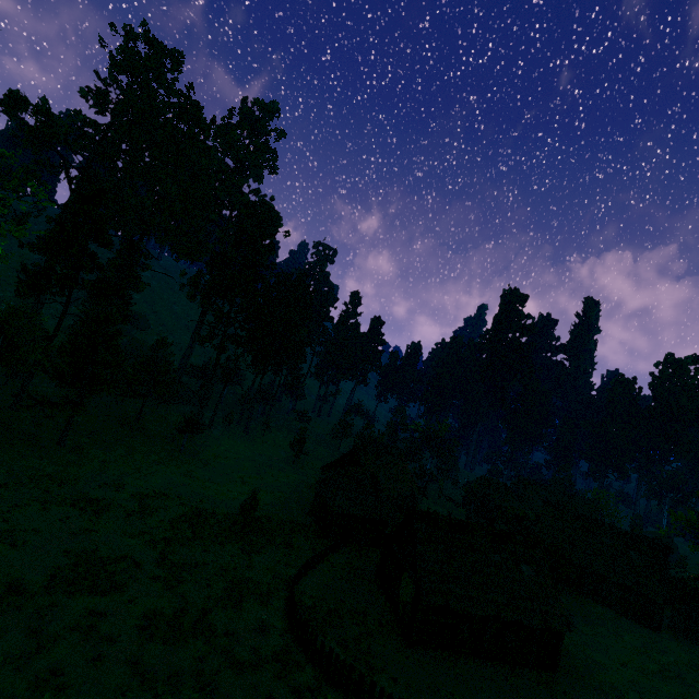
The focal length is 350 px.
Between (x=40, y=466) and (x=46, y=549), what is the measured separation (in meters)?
12.0

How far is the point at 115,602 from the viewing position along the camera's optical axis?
18.8 metres

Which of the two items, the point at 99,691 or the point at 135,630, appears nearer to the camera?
the point at 99,691

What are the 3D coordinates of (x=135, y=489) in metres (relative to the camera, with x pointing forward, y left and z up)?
(31.75, 19.40, -12.75)

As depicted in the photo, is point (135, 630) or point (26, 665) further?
point (135, 630)

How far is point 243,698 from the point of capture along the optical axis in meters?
14.2

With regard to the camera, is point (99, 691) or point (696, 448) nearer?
point (99, 691)

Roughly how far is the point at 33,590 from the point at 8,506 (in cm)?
937

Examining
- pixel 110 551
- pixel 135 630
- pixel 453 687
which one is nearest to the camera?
pixel 135 630

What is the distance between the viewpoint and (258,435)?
6397 centimetres

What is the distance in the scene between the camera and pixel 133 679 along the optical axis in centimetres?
1475

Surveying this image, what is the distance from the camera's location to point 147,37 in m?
52.8

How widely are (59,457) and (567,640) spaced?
48.3 metres

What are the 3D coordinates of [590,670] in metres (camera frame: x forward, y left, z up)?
(26.84, -18.50, -24.62)

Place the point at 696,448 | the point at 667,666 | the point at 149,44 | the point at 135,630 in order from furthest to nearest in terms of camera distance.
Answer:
the point at 696,448
the point at 149,44
the point at 667,666
the point at 135,630

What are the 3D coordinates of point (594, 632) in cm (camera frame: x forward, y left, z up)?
(3366, -2361, -2729)

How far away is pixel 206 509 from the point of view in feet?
106

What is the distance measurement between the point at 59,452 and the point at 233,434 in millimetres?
28023

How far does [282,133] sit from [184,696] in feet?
265

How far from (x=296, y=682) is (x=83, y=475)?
26.9 m

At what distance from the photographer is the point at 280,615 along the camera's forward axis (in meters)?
21.2

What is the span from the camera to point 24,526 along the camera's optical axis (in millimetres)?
22656

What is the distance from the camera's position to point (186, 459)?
42.8 m
